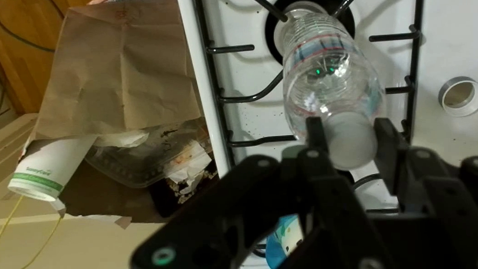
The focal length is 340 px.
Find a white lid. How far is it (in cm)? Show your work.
Location: (349, 131)
Opposite edges: (345, 112), (357, 167)
Apparent span = sqrt((357 - 345)^2 + (167 - 112)^2) = 56 px
Real span: about 2.7 cm
Depth = focal length * real span / apparent span = 340 * 2.7 / 56 = 16.4 cm
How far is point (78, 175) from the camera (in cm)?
58.5
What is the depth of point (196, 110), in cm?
53.3
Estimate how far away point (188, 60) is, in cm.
61.1
